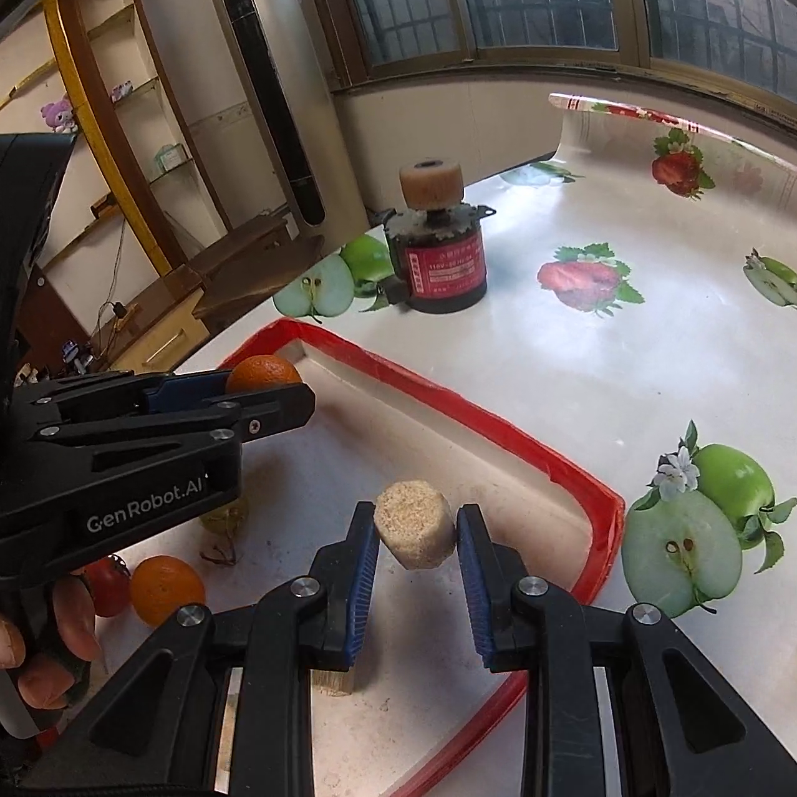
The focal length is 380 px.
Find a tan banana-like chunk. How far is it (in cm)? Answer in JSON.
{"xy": [415, 532], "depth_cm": 10.9}
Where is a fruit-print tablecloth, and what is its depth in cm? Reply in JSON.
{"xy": [623, 373], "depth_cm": 17.9}
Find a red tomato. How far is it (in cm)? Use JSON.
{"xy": [109, 585], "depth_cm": 13.2}
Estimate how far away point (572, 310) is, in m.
0.215
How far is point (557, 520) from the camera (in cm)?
14.0
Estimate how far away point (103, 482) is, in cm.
6.0
